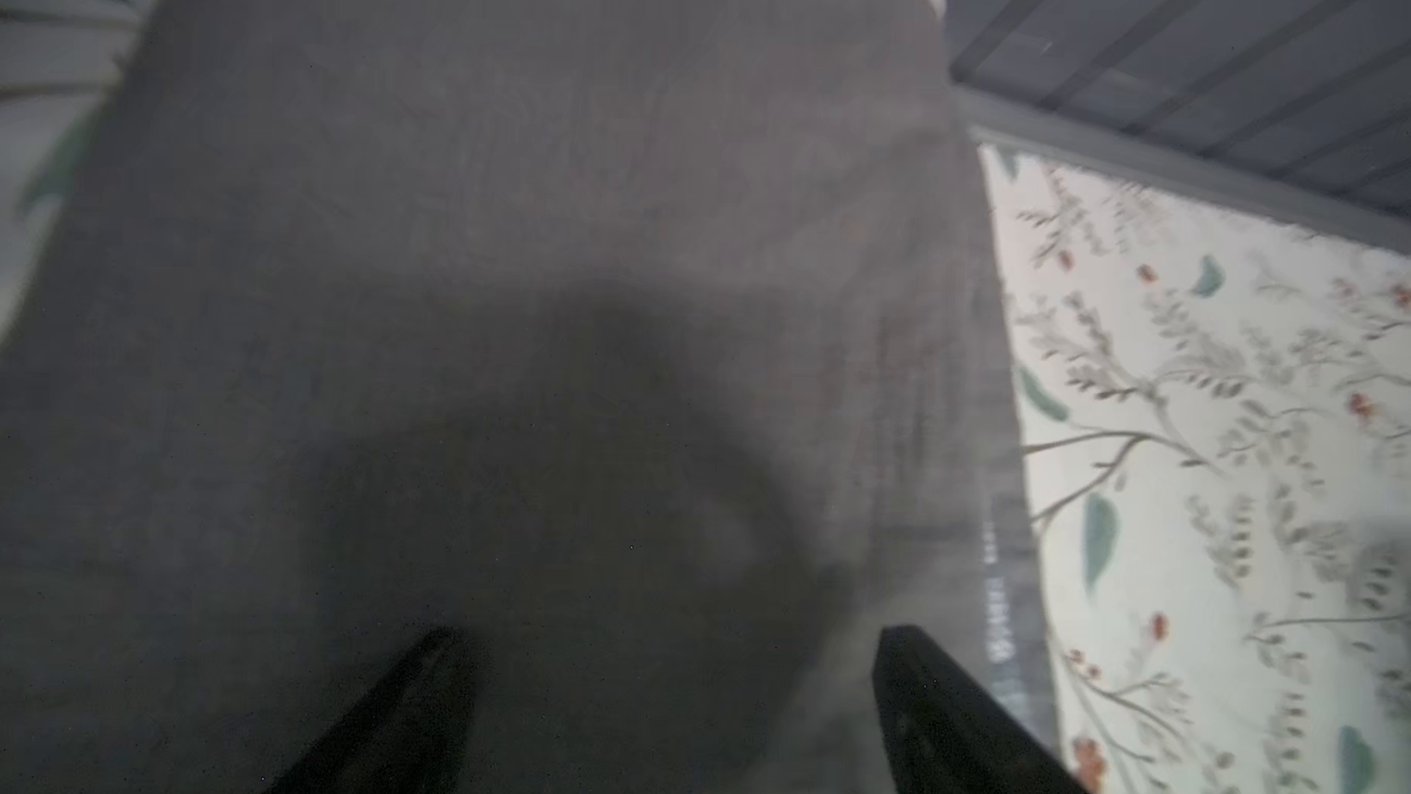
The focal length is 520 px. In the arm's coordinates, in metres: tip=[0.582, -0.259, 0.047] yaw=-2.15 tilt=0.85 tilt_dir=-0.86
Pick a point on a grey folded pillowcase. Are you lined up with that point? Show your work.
Grey folded pillowcase: pixel (527, 176)
Going straight down, the gripper lands at: (664, 650)
Error right in the image ≈ -0.033 m
Error up in the image ≈ 0.085 m
Image right, in the arm's axes = (cos(yaw), sin(yaw)) = (cos(-2.15), sin(-2.15)) = (-0.547, -0.837)
Image up, in the arm's axes = (-sin(yaw), cos(yaw)) = (0.837, -0.547)
Move = error right × image right + error up × image up = -0.033 × (-0.547, -0.837) + 0.085 × (0.837, -0.547) = (0.089, -0.019) m
Goal = tip + move = (0.582, -0.259) + (0.089, -0.019) = (0.671, -0.278) m
Length of the move = √(0.089² + (-0.019)²) = 0.091 m
Lined up (within 0.02 m)? 0.091 ≥ 0.02, so no
